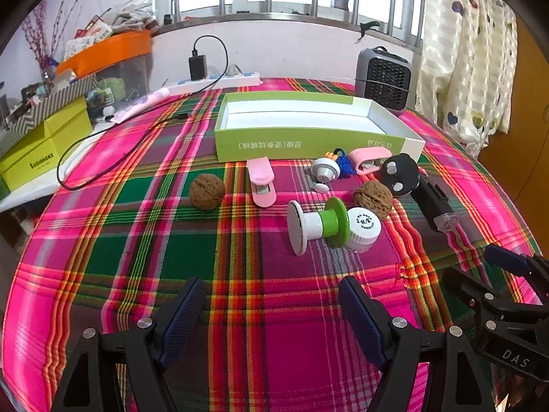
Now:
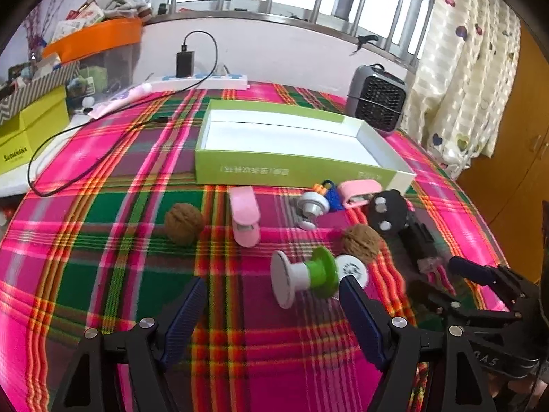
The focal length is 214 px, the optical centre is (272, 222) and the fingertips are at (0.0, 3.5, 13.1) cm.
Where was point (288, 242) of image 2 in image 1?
[304, 203]
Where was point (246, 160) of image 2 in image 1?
[261, 136]
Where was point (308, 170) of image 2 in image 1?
[320, 141]
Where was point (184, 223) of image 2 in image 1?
[207, 188]
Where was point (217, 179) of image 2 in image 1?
[237, 156]
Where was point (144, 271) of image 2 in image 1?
[170, 235]
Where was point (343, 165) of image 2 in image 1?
[352, 135]
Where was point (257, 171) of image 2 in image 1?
[272, 145]
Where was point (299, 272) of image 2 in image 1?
[312, 221]
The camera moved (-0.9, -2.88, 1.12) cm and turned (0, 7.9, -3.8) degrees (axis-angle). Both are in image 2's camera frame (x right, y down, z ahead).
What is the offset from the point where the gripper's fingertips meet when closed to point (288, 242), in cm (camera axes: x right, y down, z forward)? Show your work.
Match in image 1: (304, 203)
Lens distortion: small
Corrected for the turn = (304, 203) rotated by (0, -7.9, 3.8) degrees = (275, 204)
Shift in y = 204 - 242 = -38 px
Pixels from centre = 204 - 222 = -18 px
Depth = (focal length * move down - pixels from centre * move ahead) / shift = (214 * (-2.88) - (-18) * 1.12) / (-38) = (-616.32 - (-20.16)) / (-38) = -596.16 / (-38) = 15.7 cm
Right of the camera = (x - centre x) * depth / focal length = (288 - 272) * 15.7 / 214 = 1.2 cm
Down from the camera = (y - centre y) * depth / focal length = (242 - 222) * 15.7 / 214 = 1.5 cm
Offset = (right, down, depth) - fingertips = (1.2, 1.5, 15.7) - (0.0, 3.5, 13.1) = (1.2, -2.0, 2.6) cm
Between the fingers? no
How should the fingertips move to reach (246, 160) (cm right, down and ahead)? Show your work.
Match in image 1: (261, 136)
Lens distortion: too large to triangulate
Estimated depth ≈ 16.7 cm
Right of the camera ≈ -2.1 cm
Down from the camera ≈ -5.1 cm
Offset = (right, down, depth) - fingertips = (-2.1, -5.1, 16.7) - (0.0, 3.5, 13.1) = (-2.1, -8.6, 3.6) cm
Between the fingers? no
